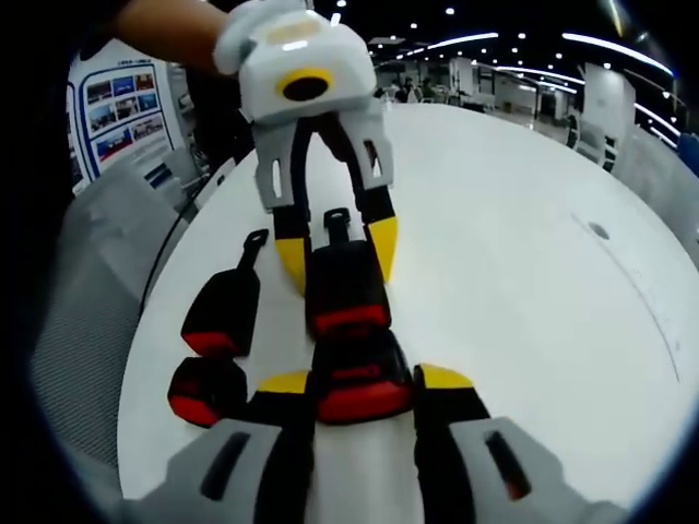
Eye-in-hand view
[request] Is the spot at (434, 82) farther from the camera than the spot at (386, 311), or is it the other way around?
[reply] spot at (434, 82)
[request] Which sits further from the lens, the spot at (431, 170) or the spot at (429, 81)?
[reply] spot at (429, 81)
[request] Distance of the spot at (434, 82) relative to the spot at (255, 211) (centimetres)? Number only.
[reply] 627.0
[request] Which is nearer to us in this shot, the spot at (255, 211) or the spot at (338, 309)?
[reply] spot at (338, 309)
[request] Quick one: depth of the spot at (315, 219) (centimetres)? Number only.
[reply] 25.3
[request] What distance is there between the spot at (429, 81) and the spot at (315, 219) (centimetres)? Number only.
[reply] 630.3
